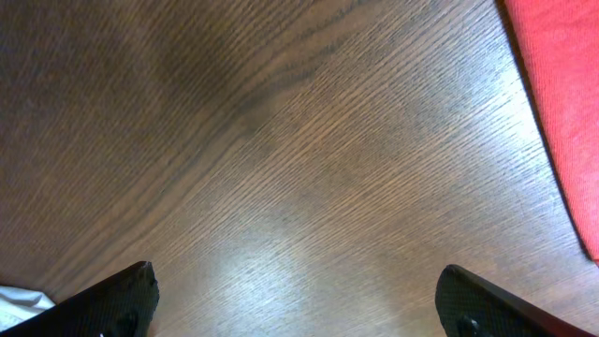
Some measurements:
Compute the distance along the gripper's forward axis from the finger tips to the cloth at (556, 23). A rough figure will do. Roughly 7 cm.
Left or right of the gripper: the cloth at (556, 23)? My answer: right.
Compute the up-down displacement of the cloth at (556, 23) from the gripper's pointing axis in the tool frame. A rough figure will do. 7 cm up relative to the gripper axis.
